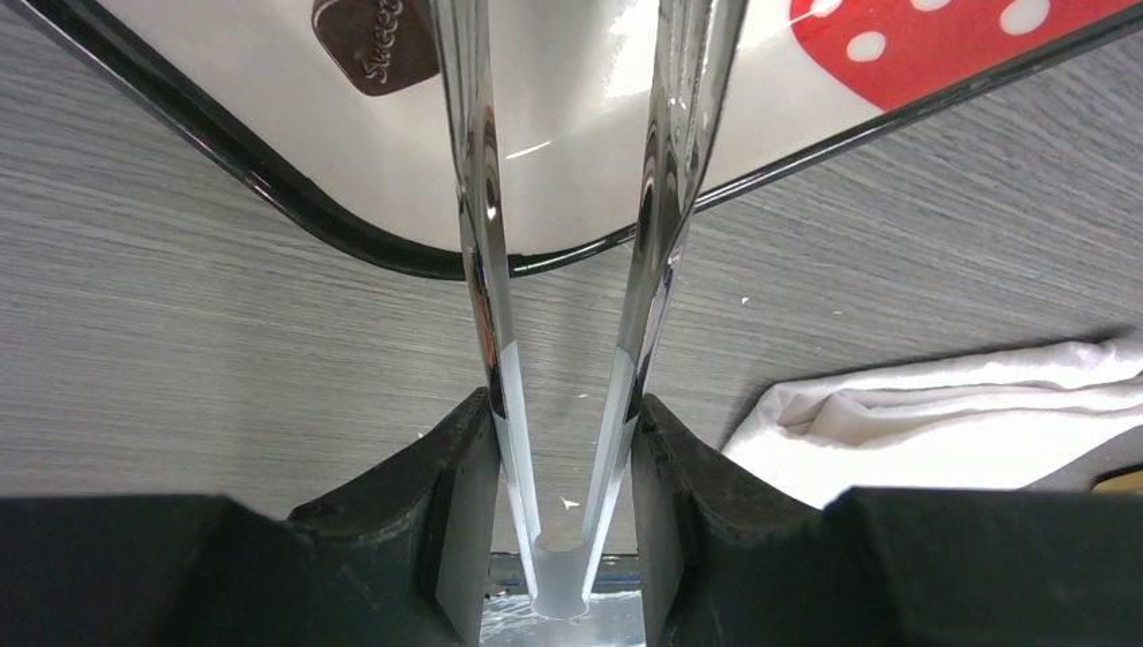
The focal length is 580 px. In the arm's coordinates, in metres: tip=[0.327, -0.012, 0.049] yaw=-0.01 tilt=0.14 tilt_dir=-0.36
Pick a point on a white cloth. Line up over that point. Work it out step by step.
White cloth: at (977, 421)
Where the gripper would land: (546, 292)
Gap right in the image ≈ 0.173 m
Gap up in the image ≈ -0.083 m
Image right, in the arm's axes = (cos(yaw), sin(yaw)) = (cos(-0.01), sin(-0.01)) = (1.000, -0.010)
Image up, in the arm's axes = (-sin(yaw), cos(yaw)) = (0.010, 1.000)
Move = gap right × image right + gap up × image up = 0.173 × (1.000, -0.010) + (-0.083) × (0.010, 1.000) = (0.172, -0.085) m
Goal = tip + move = (0.327, -0.012) + (0.172, -0.085) = (0.499, -0.097) m
Distance to move = √(0.172² + (-0.085)²) = 0.192 m
Lined up before the move (within 0.02 m)? 0.192 ≥ 0.02, so no
